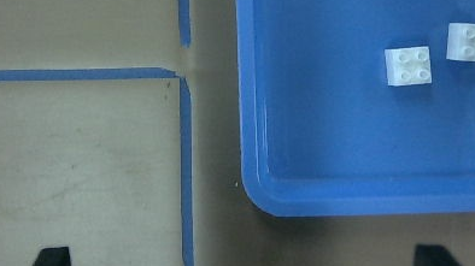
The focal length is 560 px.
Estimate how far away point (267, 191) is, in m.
0.470
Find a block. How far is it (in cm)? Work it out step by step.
Position in the image: (409, 68)
Endpoints: (386, 68), (429, 64)
Apparent size = √((429 − 386)² + (68 − 64)²) = 43 px
Actual size ≈ 3.6 cm
Distance from the camera = focal length × actual size / apparent size = 560 × 3.6 / 43 = 46.9 cm
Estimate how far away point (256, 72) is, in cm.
46.7
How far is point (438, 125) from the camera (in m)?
0.499
